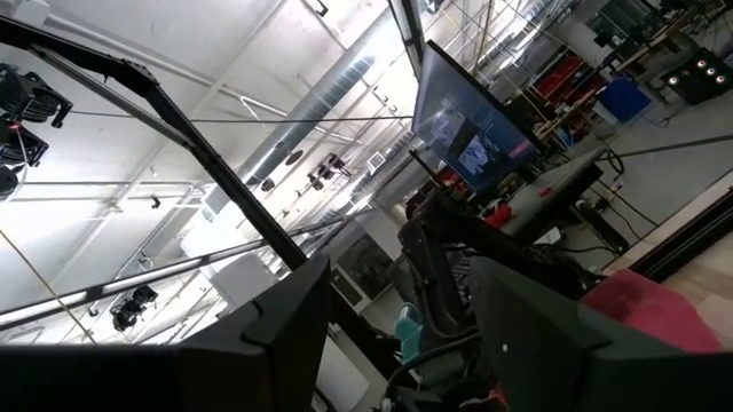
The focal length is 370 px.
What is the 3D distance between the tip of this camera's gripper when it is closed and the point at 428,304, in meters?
0.338

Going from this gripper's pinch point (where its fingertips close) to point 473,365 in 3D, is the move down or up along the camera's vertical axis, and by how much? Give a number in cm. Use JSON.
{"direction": "down", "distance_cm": 12.8}

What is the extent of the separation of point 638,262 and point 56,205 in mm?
3642

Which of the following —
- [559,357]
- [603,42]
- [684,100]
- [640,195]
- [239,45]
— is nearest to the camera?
[559,357]

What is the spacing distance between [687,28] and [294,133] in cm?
455.2

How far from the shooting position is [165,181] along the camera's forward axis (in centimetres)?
363.8

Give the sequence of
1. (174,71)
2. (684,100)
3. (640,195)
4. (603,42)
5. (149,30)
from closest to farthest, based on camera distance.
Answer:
(149,30) < (174,71) < (640,195) < (684,100) < (603,42)

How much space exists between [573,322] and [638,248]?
34.52 inches

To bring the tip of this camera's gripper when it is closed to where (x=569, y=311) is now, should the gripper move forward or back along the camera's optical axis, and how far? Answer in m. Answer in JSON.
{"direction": "back", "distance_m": 0.038}

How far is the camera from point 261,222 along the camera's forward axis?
79.1 cm

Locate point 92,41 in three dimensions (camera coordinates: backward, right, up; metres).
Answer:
(-2.135, -1.593, 0.969)

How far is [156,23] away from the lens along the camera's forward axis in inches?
91.94

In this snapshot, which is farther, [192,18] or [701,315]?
[192,18]

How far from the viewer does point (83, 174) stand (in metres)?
2.817

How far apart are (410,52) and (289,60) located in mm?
1172

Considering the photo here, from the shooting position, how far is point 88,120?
2496 mm

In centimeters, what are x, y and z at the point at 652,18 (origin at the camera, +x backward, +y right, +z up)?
(-451.8, 349.9, 232.9)

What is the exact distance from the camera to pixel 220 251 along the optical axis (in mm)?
4271

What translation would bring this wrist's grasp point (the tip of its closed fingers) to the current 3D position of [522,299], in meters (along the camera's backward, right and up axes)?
(0.032, 0.022, 0.000)

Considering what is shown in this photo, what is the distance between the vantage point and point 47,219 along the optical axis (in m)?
2.890

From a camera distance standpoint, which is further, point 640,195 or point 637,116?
point 637,116

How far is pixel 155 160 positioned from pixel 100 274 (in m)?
1.609

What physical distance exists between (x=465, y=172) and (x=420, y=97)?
1.201ft

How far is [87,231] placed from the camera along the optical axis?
332.9 centimetres

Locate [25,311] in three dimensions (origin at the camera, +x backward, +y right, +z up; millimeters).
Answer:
(-2735, -2529, -765)

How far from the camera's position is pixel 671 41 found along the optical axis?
14.054 feet

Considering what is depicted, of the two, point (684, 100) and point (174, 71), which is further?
point (684, 100)
